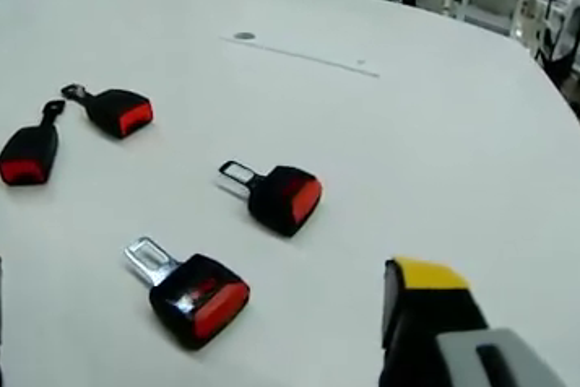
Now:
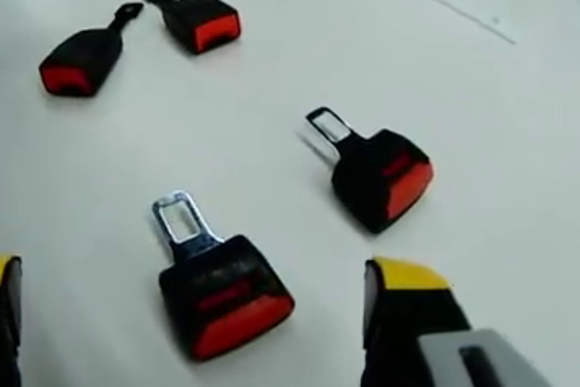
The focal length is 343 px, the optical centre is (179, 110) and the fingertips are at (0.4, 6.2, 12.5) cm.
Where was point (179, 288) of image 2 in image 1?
[165, 299]
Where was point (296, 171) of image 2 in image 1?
[219, 208]
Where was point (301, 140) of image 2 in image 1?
[218, 187]
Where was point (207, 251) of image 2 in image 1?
[176, 269]
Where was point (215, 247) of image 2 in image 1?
[181, 266]
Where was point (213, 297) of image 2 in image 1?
[193, 294]
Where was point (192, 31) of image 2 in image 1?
[116, 120]
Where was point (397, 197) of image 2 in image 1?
[298, 208]
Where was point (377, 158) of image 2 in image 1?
[277, 187]
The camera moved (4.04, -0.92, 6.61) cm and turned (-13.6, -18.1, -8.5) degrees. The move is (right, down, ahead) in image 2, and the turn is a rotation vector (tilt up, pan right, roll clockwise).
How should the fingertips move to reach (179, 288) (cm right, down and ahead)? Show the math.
In image 1: (165, 299)
Lens distortion: noticeable, but triangulation still works here
Corrected for the turn = (165, 299) rotated by (13.6, 18.1, 8.5) degrees = (251, 211)
Parallax in y = 211 - 288 = -77 px
Pixels from centre = 211 - 110 = 101 px
Depth = (focal length × move down - pixels from centre × move ahead) / parallax = (343 × (-0.92) - 101 × 6.61) / (-77) = (-315.56 - 667.61) / (-77) = -983.17 / (-77) = 12.8 cm
Right of the camera ≈ 0.0 cm
Down from the camera ≈ 7.3 cm
Offset = (right, down, depth) - fingertips = (0.0, 7.3, 12.8) - (0.4, 6.2, 12.5) = (-0.4, 1.1, 0.3) cm
Is that point where the fingertips would close? maybe
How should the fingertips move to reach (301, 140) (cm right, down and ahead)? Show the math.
In image 1: (218, 187)
Lens distortion: too large to triangulate
Depth ≈ 21.2 cm
Right of the camera ≈ 7.9 cm
Down from the camera ≈ 2.0 cm
Offset = (right, down, depth) - fingertips = (7.9, 2.0, 21.2) - (0.4, 6.2, 12.5) = (7.5, -4.2, 8.7) cm
Is that point where the fingertips would close? no
